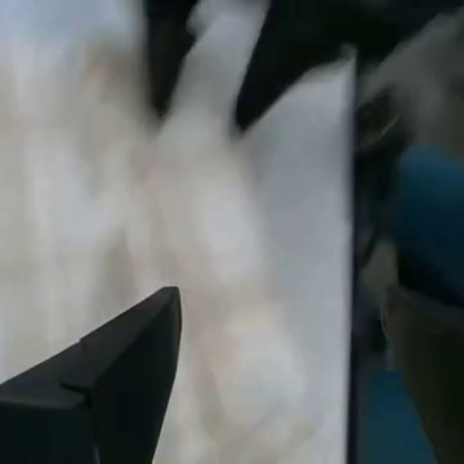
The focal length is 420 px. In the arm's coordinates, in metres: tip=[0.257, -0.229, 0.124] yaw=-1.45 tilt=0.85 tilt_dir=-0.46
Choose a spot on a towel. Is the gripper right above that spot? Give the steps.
Towel: at (210, 193)
Going straight down, the gripper lands at: (124, 345)
Error right in the image ≈ 0.048 m
Error up in the image ≈ 0.099 m
Image right, in the arm's axes = (cos(yaw), sin(yaw)) = (cos(-1.45), sin(-1.45)) = (0.121, -0.993)
Image up, in the arm's axes = (-sin(yaw), cos(yaw)) = (0.993, 0.121)
Move = error right × image right + error up × image up = 0.048 × (0.121, -0.993) + 0.099 × (0.993, 0.121) = (0.104, -0.036) m
Goal = tip + move = (0.257, -0.229) + (0.104, -0.036) = (0.361, -0.265) m
Distance to move = √(0.104² + (-0.036)²) = 0.110 m
Lined up (within 0.02 m)? 0.110 ≥ 0.02, so no
